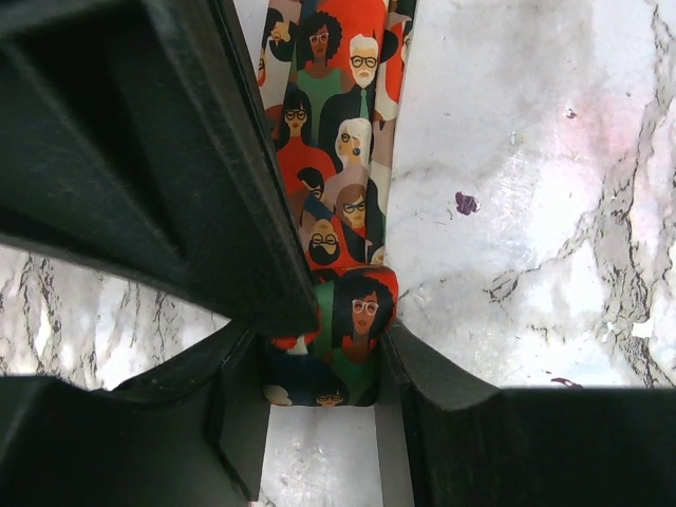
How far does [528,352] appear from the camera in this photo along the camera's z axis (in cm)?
14.9

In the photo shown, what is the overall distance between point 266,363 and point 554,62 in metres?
0.146

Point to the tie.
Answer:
(333, 211)

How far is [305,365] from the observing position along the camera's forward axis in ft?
0.400

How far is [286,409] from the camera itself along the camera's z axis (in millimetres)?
156

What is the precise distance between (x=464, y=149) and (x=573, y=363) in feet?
0.286

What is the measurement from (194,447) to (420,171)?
12.1cm

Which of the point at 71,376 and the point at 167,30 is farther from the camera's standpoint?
the point at 71,376

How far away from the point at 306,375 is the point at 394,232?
0.062 m

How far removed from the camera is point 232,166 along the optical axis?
0.212 ft

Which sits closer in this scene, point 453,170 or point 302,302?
point 302,302

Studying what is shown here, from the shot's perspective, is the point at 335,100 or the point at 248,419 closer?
the point at 248,419

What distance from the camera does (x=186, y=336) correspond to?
0.159m

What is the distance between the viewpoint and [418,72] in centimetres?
15.5

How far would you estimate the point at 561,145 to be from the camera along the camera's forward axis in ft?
0.492

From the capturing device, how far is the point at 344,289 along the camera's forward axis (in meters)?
0.124

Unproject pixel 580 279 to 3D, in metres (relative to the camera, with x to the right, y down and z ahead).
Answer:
(0.086, 0.008, 0.148)

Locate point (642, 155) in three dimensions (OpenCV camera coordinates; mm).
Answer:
(109, -37, 147)
